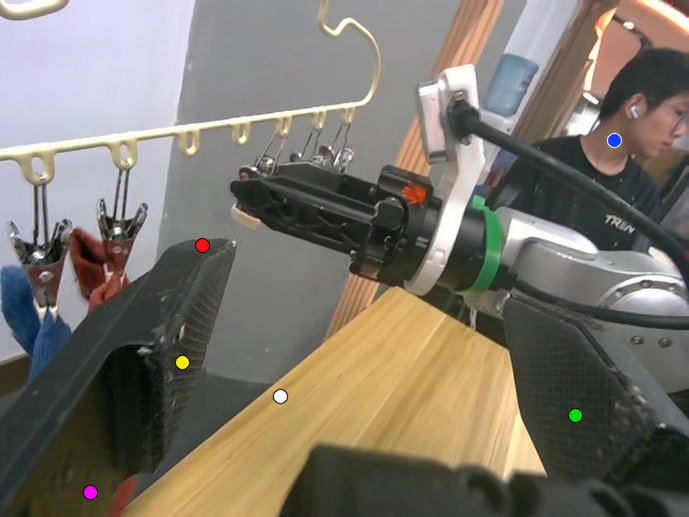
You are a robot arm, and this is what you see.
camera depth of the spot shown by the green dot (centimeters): 7.5
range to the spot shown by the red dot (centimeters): 8.6
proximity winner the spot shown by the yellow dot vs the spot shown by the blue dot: spot shown by the yellow dot
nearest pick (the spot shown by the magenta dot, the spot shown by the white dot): spot shown by the magenta dot
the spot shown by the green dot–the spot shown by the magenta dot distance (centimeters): 8.0
